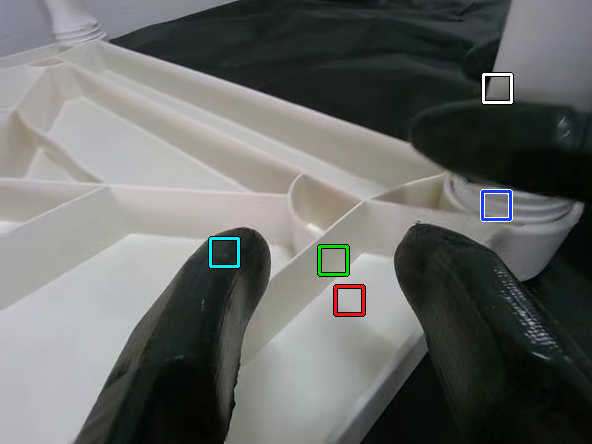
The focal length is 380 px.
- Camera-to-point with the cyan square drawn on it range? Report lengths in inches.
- roughly 3.2 inches
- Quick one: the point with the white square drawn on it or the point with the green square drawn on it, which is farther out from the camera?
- the point with the green square drawn on it
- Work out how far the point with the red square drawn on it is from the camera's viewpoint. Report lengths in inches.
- roughly 6.1 inches
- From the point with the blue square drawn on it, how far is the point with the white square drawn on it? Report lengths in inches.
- roughly 1.6 inches
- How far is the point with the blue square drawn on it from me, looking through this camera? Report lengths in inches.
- roughly 5.6 inches
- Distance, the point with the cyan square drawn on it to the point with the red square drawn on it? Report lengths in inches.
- roughly 3.4 inches
